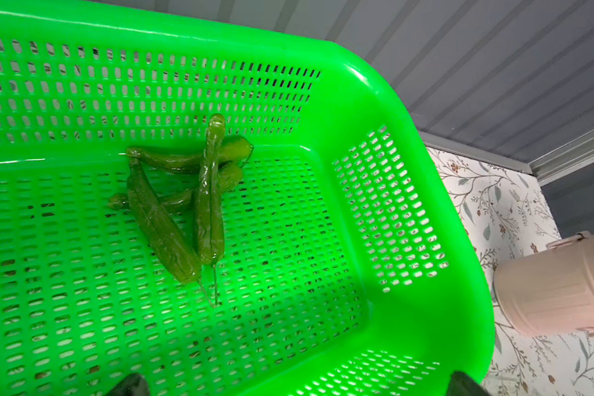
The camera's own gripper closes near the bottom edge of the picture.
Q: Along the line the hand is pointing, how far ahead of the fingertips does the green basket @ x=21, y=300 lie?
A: approximately 0.080 m
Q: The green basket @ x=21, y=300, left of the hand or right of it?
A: left
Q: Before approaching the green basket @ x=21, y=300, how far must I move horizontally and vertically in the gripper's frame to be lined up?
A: 0.163 m to the left; 0.039 m down
